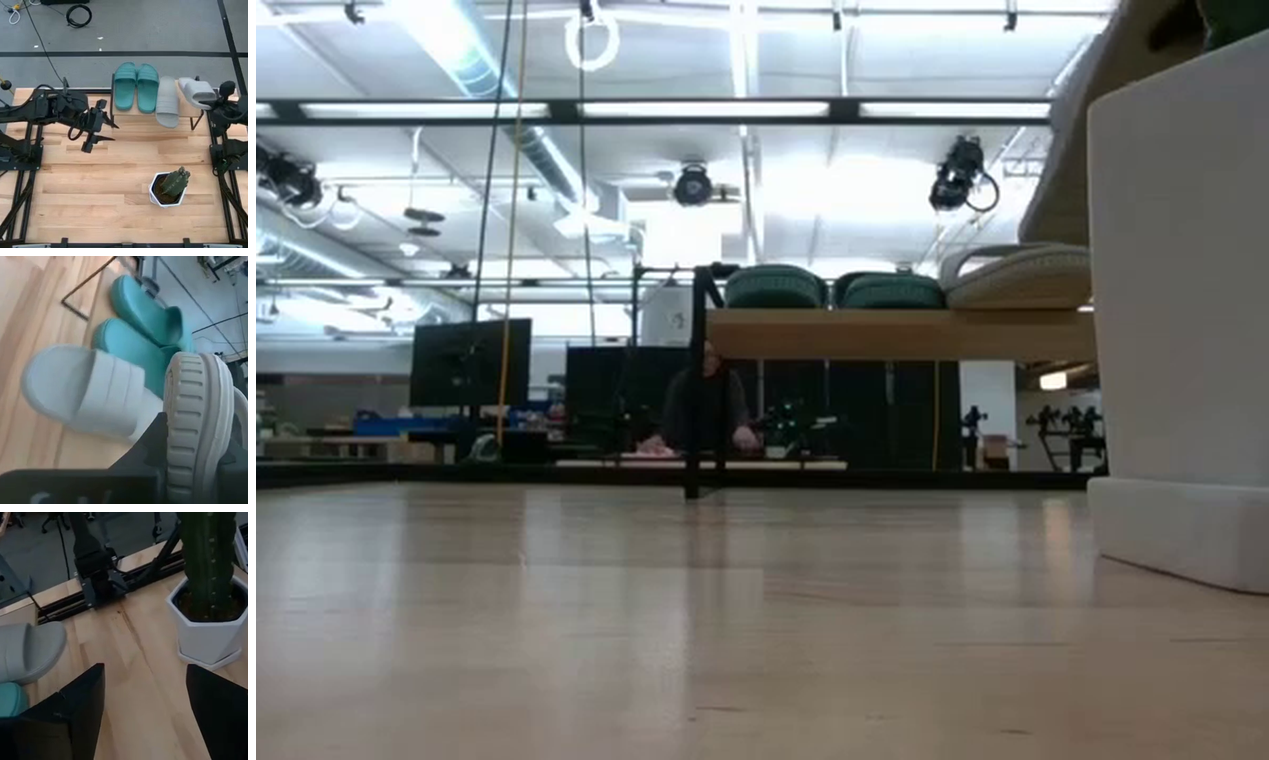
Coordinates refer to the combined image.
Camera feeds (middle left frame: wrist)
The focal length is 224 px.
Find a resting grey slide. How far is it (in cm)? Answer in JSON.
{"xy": [87, 390], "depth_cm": 24.3}
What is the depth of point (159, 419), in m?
0.10
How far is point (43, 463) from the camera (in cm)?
36.7
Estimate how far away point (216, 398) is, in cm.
7.0
